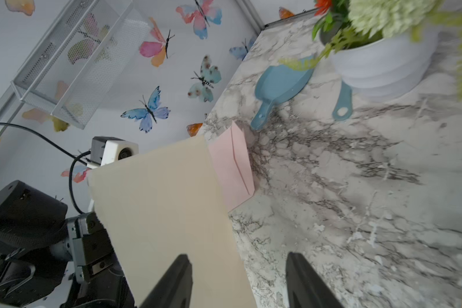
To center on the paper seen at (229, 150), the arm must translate left.
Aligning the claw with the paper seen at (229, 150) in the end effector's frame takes 13 millimeters left and 121 millimeters down.
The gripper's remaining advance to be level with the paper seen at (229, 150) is 378 millimeters.
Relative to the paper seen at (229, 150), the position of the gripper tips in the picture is lower.
